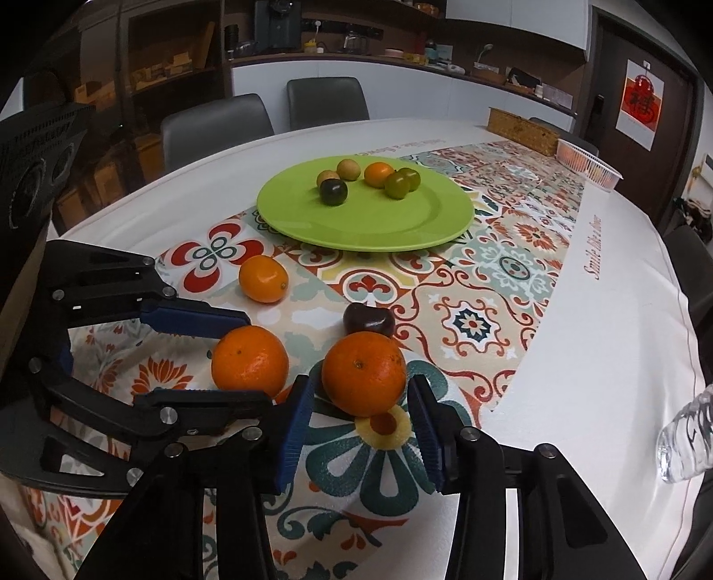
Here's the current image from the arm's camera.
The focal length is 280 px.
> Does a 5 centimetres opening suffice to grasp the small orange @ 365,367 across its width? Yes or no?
yes
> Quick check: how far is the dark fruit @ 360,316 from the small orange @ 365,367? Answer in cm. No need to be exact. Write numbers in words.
four centimetres
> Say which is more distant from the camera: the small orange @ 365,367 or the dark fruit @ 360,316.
the dark fruit
